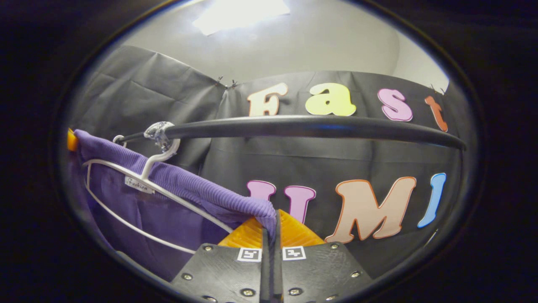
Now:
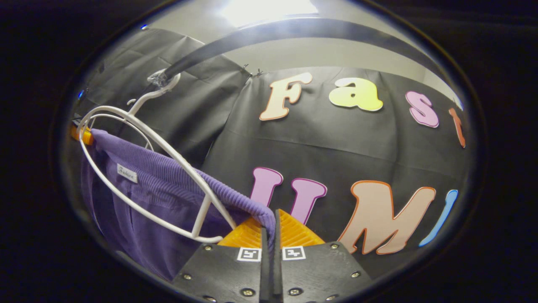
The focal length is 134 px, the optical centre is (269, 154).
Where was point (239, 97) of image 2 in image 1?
[219, 113]
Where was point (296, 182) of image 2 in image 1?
[288, 189]
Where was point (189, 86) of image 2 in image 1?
[168, 109]
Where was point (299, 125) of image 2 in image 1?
[282, 138]
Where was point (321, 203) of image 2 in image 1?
[313, 205]
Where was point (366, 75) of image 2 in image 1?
[338, 79]
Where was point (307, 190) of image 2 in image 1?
[298, 195]
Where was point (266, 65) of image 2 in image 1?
[240, 75]
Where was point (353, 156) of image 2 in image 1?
[333, 161]
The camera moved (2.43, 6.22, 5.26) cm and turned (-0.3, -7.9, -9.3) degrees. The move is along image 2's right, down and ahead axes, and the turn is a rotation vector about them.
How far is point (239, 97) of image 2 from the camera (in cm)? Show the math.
Same point in image 1: (219, 113)
Lens distortion: too large to triangulate
Estimated depth ≈ 76.3 cm
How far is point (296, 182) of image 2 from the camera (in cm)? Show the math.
Same point in image 1: (288, 189)
Lens distortion: too large to triangulate
Estimated depth ≈ 42.3 cm
